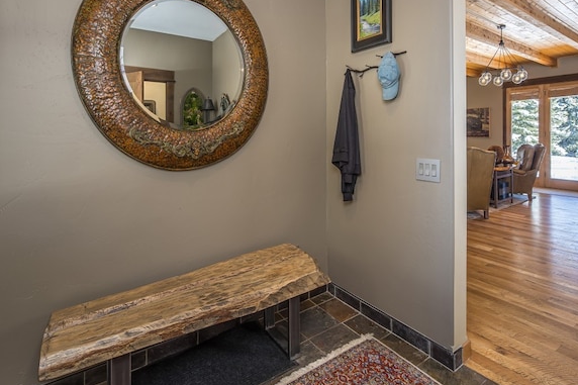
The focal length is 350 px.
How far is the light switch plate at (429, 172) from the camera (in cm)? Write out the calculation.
Endpoints: (416, 170), (440, 170)
Actual size ≈ 13.6 cm
Apparent size = 440 − 416 = 24 px
Distance from the camera = focal length × actual size / apparent size = 350 × 13.6 / 24 = 198.3 cm
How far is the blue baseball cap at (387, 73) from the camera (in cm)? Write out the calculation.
Endpoints: (384, 53), (394, 99)
Actual size ≈ 27.8 cm
Apparent size = √((394 − 384)² + (99 − 53)²) = 47 px
Distance from the camera = focal length × actual size / apparent size = 350 × 27.8 / 47 = 207.0 cm
